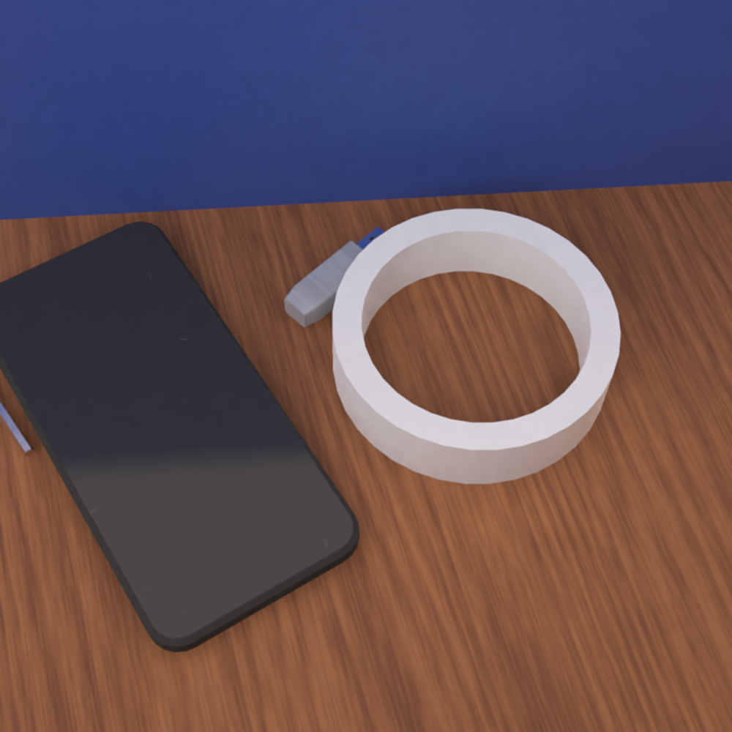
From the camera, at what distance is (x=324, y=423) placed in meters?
0.425

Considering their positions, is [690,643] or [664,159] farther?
[664,159]

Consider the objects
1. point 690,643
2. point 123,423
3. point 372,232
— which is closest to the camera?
point 690,643

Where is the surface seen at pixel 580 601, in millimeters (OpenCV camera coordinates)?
(67, 73, 394)

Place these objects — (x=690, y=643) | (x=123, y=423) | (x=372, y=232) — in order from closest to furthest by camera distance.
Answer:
(x=690, y=643), (x=123, y=423), (x=372, y=232)

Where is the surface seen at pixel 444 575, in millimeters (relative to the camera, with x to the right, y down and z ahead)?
(25, 66, 398)

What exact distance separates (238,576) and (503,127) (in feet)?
0.598

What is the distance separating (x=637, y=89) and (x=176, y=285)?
0.174 metres

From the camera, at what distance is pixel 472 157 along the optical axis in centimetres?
45.9

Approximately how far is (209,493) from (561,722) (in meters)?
0.129

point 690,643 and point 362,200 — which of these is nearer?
point 690,643

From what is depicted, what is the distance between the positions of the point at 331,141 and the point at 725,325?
15.3 cm

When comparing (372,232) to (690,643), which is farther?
(372,232)

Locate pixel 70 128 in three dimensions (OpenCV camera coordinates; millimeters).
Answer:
(-100, -81, 430)

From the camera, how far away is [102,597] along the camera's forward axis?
0.392 meters

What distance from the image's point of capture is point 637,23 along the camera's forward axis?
1.340 ft

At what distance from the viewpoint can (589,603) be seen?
39.4cm

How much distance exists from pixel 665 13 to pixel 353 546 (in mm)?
197

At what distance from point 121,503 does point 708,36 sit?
9.60 inches

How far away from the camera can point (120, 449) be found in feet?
1.345

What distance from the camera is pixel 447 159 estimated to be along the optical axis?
1.506 ft

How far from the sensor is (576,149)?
46.0 cm

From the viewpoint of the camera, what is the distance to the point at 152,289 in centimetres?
44.3
